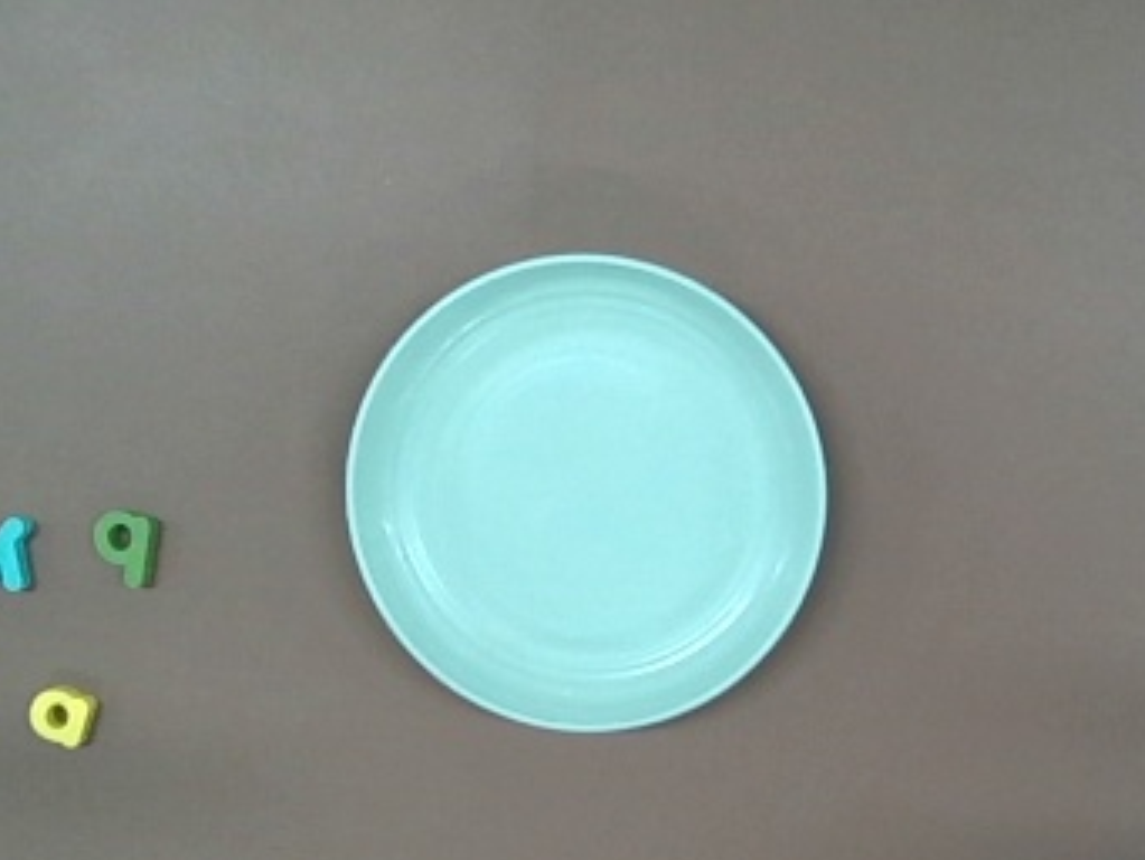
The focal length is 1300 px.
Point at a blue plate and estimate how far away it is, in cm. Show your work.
Pixel: (585, 488)
Edge pixels: (347, 493), (824, 493)
Span in the image = 824 - 347 = 477 px
Real span ≈ 19.8 cm
Distance = focal length * real span / span in the image = 1300 * 19.8 / 477 = 54.0 cm
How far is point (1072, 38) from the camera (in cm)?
52.1
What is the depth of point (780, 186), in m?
0.536
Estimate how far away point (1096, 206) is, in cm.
53.4
